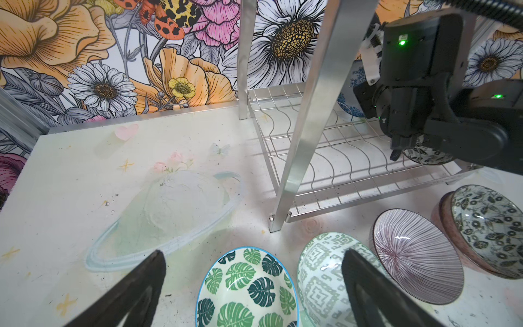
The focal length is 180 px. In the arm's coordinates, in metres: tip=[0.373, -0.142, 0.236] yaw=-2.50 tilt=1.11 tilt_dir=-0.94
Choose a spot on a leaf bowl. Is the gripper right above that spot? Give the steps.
Leaf bowl: at (248, 292)
Where the gripper would land: (250, 291)
Error right in the image ≈ -0.004 m
Error up in the image ≈ -0.001 m
Image right, in the arm's axes = (cos(yaw), sin(yaw)) = (cos(-2.50), sin(-2.50)) = (-0.801, -0.598)
Image up, in the arm's axes = (-sin(yaw), cos(yaw)) = (0.598, -0.801)
Move = error right × image right + error up × image up = -0.004 × (-0.801, -0.598) + (-0.001) × (0.598, -0.801) = (0.003, 0.003) m
New position = tip + move = (0.373, -0.142) + (0.003, 0.003) = (0.376, -0.139) m
Length of the move = √(0.003² + 0.003²) = 0.004 m
Lined up (within 0.02 m)? 0.004 < 0.02, so yes
